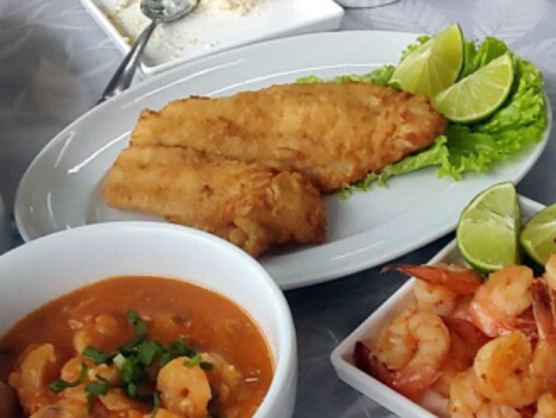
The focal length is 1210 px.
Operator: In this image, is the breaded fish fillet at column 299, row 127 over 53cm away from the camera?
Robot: Yes.
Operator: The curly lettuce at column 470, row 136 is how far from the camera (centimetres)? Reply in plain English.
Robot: Roughly 67.9cm.
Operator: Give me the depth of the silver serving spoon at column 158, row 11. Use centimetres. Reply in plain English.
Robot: Roughly 78.0cm.
